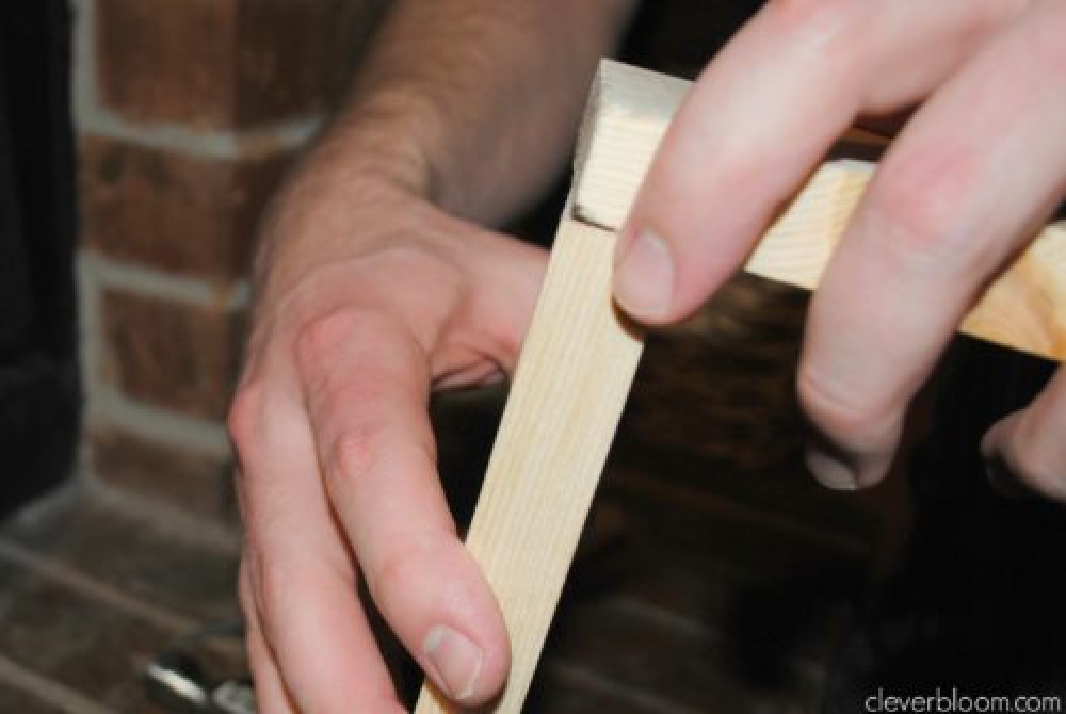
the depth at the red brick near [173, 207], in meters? 0.863 m
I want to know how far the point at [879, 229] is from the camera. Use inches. 14.0 in
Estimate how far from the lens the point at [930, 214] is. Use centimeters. 35.0 cm
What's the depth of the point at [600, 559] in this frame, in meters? 0.912 m
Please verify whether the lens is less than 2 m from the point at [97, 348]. Yes
